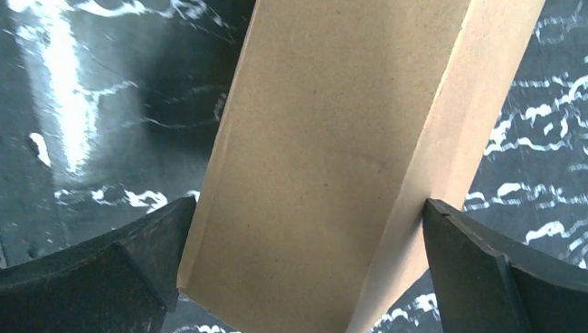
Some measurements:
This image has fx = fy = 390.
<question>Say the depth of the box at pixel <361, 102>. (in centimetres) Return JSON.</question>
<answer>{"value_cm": 10.9}</answer>
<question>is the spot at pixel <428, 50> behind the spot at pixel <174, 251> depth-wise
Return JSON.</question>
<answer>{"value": false}</answer>
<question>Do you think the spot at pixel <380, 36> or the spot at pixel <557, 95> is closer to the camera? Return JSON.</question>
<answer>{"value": "spot at pixel <380, 36>"}</answer>
